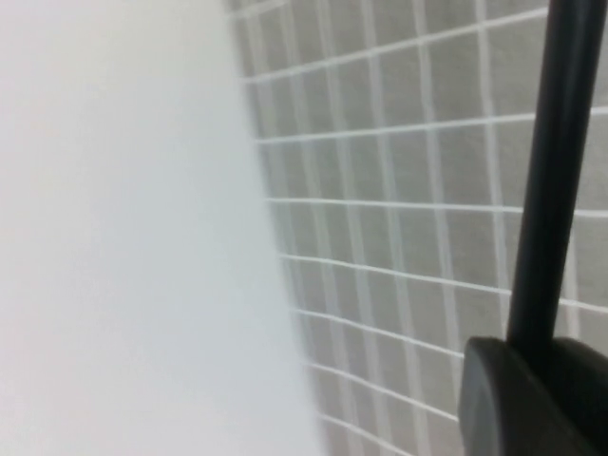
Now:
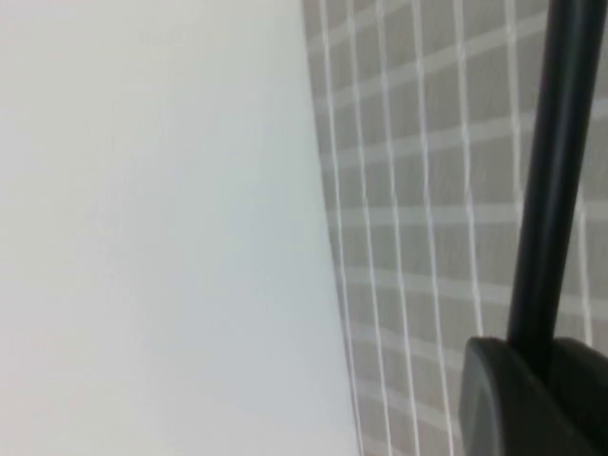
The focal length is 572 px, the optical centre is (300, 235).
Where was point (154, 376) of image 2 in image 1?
[139, 301]
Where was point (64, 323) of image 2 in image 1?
[36, 247]
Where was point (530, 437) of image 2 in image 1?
on the gripper
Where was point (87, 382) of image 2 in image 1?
[68, 310]
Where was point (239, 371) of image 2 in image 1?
[227, 293]
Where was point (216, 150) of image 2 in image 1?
[191, 50]
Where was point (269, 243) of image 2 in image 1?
[252, 157]
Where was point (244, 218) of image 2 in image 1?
[225, 128]
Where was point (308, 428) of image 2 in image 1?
[297, 347]
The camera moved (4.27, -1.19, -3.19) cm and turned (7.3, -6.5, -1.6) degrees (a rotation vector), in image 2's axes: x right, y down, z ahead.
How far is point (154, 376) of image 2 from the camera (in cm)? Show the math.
Match in image 1: (139, 301)
Lens distortion: small
Without the rotation = (139, 301) rotated by (-7.3, 6.5, 1.6) degrees = (202, 370)
Parallax in x = 202 − 154 = 48 px
Pixels from centre = 202 − 300 = -98 px
Depth = (focal length × move right − pixels from centre × move ahead) ÷ parallax = (572 × 4.27 − (-98) × (-3.19)) ÷ 48 = (2442.44 − 312.62) ÷ 48 = 2129.82 ÷ 48 = 44.4 cm
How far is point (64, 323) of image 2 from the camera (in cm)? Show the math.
Match in image 1: (36, 247)
Lens distortion: small
Without the rotation = (36, 247) rotated by (-7.3, 6.5, 1.6) degrees = (108, 312)
Parallax in x = 108 − 64 = 44 px
Pixels from centre = 108 − 300 = -192 px
Depth = (focal length × move right − pixels from centre × move ahead) ÷ parallax = (572 × 4.27 − (-192) × (-3.19)) ÷ 44 = (2442.44 − 612.48) ÷ 44 = 1829.96 ÷ 44 = 41.6 cm
